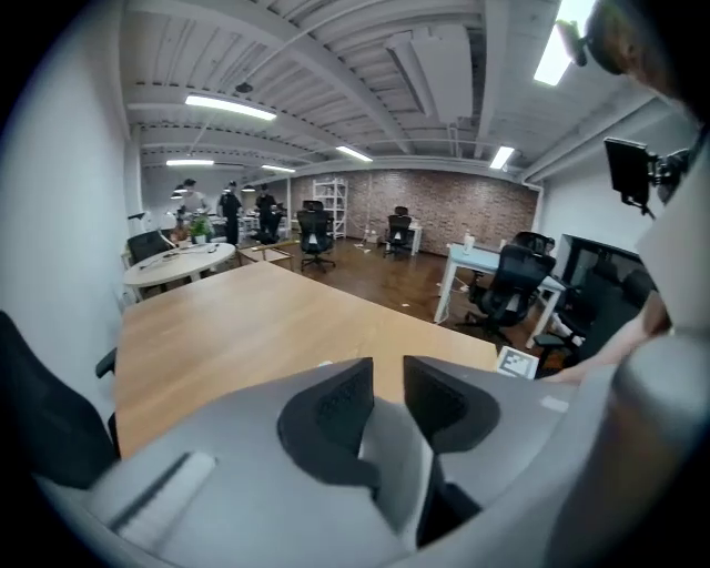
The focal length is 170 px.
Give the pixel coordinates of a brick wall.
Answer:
[444, 211]

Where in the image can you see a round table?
(179, 256)

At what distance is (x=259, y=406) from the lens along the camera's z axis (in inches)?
2.21
